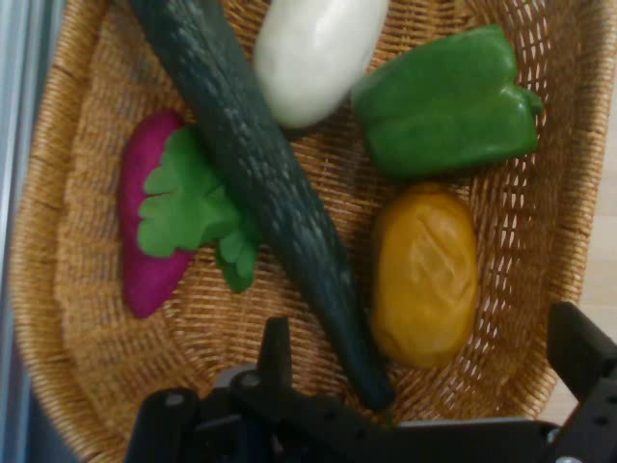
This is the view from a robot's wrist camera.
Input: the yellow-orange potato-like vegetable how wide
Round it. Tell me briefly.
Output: Around 0.05 m across.
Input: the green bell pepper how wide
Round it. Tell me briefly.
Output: Around 0.07 m across.
